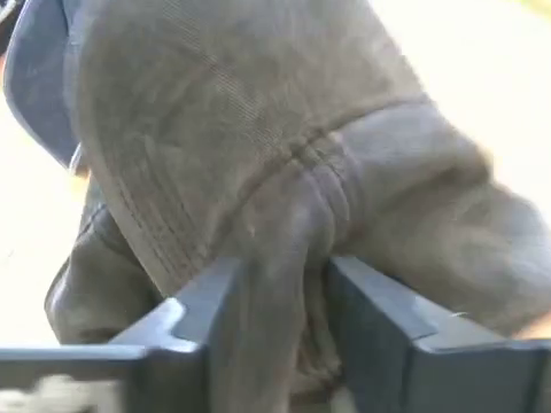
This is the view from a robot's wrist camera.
From the viewpoint of this photo, the spot at pixel x=124, y=173 is 5 inches away.
Measured from the camera, the spot at pixel x=169, y=141 is 4 inches away.
Comparing the spot at pixel x=460, y=31 and the spot at pixel x=398, y=212, the smaller distance from the camera belongs to the spot at pixel x=398, y=212.
The spot at pixel x=355, y=41 appears at a camera distance of 5 inches.
The distance of the spot at pixel x=460, y=31 from the spot at pixel x=163, y=282 is about 9 inches.
The range from the camera to the spot at pixel x=525, y=72 is 9 inches.
